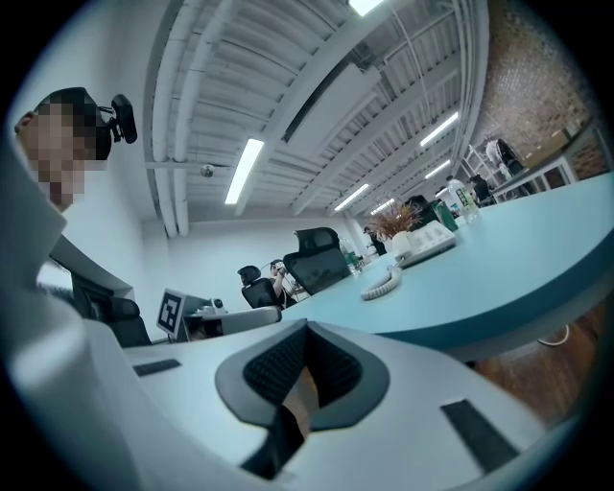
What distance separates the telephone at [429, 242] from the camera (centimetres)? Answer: ~30.6 cm
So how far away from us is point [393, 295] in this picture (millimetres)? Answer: ~208 mm
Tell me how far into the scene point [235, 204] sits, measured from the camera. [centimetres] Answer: ~300.0 cm
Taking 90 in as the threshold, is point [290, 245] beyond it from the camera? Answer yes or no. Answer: yes
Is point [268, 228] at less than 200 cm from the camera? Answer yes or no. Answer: no
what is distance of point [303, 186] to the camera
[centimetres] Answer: ~341.7 cm
